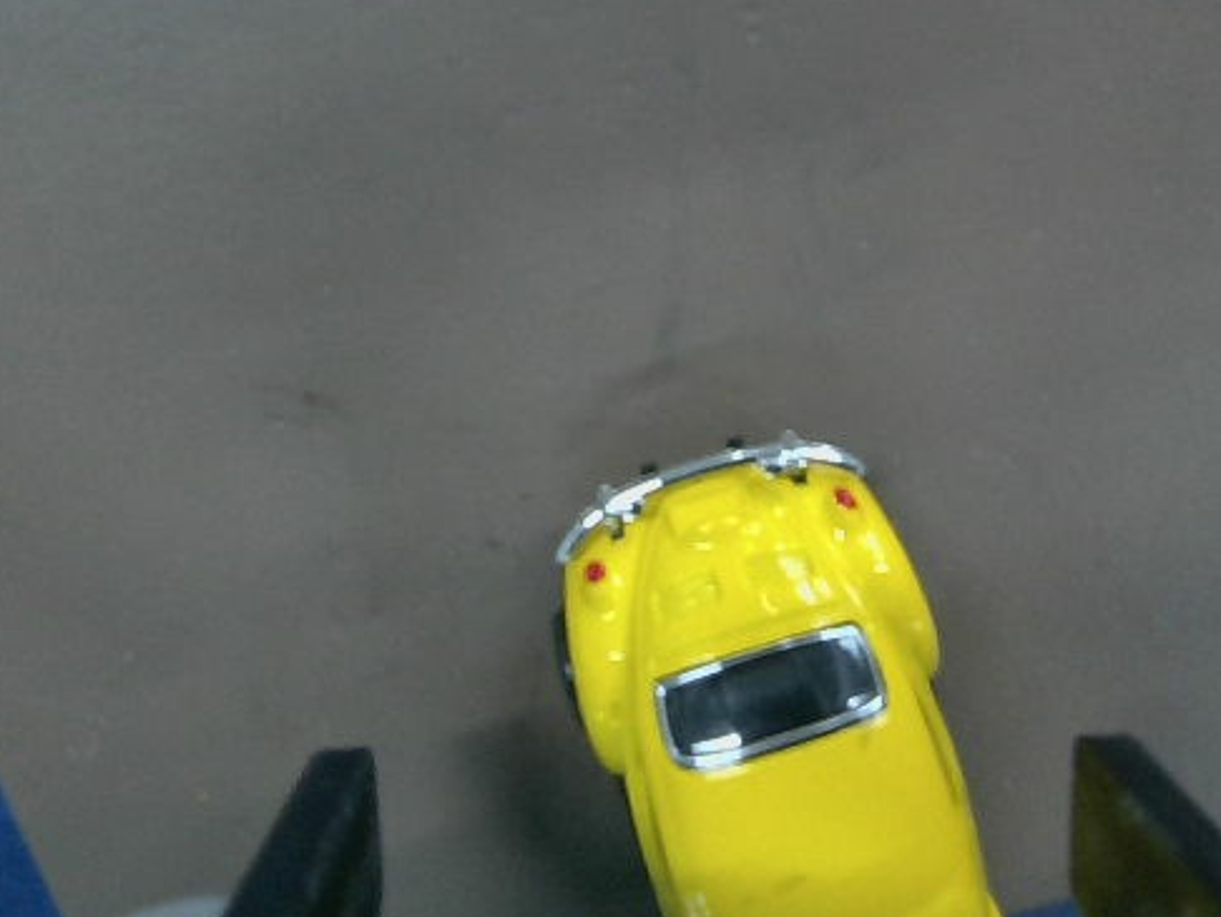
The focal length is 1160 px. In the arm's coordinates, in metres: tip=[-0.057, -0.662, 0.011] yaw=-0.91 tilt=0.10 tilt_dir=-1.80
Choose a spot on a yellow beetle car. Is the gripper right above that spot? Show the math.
Yellow beetle car: at (744, 636)
Going straight down, the gripper lands at: (719, 778)
Error right in the image ≈ 0.000 m
Error up in the image ≈ 0.029 m
Image right, in the arm's axes = (cos(yaw), sin(yaw)) = (cos(-0.91), sin(-0.91)) = (0.614, -0.790)
Image up, in the arm's axes = (-sin(yaw), cos(yaw)) = (0.790, 0.614)
Move = error right · image right + error up · image up = 0.000 · (0.614, -0.790) + 0.029 · (0.790, 0.614) = (0.023, 0.018) m
New position = tip + move = (-0.057, -0.662) + (0.023, 0.018) = (-0.034, -0.644) m
Length of the move = √(0.023² + 0.018²) = 0.029 m
Lined up (within 0.02 m)? 0.029 ≥ 0.02, so no
